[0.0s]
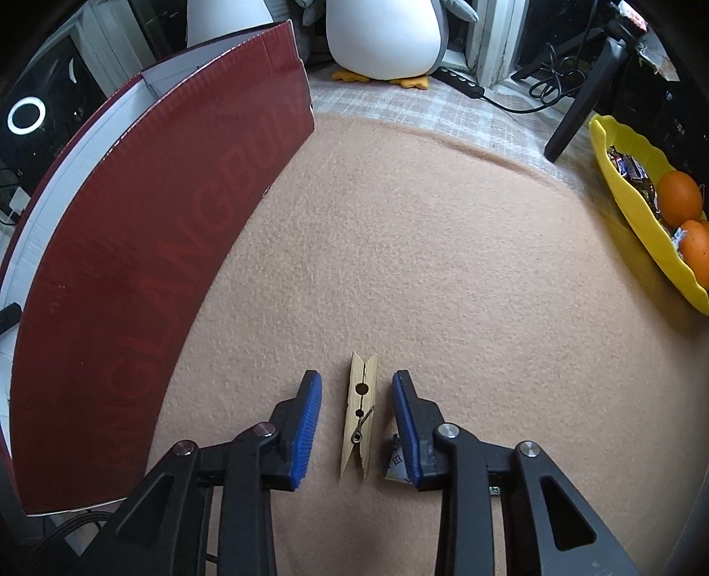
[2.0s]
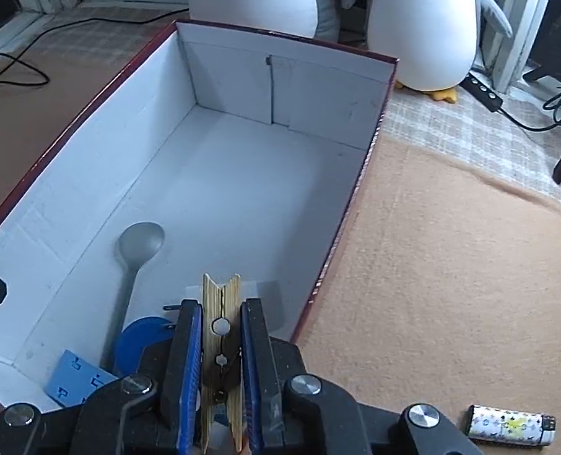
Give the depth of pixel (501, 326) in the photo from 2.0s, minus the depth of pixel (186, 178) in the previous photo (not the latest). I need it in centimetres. 15.2 cm
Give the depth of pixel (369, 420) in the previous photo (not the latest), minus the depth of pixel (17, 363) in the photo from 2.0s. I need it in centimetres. -11.3 cm
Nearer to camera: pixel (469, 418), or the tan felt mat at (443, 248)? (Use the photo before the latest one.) pixel (469, 418)
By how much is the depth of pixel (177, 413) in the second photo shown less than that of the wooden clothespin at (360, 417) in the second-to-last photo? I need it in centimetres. 4.6 cm
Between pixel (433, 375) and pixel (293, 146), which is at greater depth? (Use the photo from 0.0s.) pixel (293, 146)
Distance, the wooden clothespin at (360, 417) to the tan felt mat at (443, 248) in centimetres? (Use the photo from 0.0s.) 10.1 cm
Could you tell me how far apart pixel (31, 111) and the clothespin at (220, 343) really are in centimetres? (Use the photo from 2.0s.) 42.9 cm
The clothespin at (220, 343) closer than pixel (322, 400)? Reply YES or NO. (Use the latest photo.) NO
